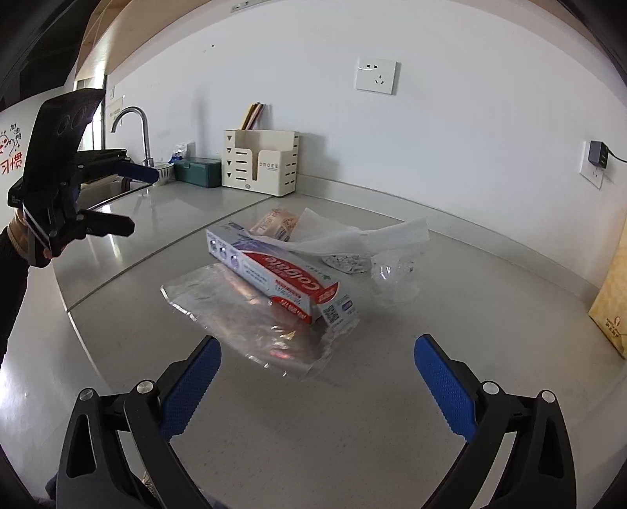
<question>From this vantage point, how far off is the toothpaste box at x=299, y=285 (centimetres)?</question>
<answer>The toothpaste box at x=299, y=285 lies at roughly 23.2 centimeters from the camera.</answer>
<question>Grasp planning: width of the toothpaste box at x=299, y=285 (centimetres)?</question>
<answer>The toothpaste box at x=299, y=285 is approximately 5.5 centimeters in width.</answer>
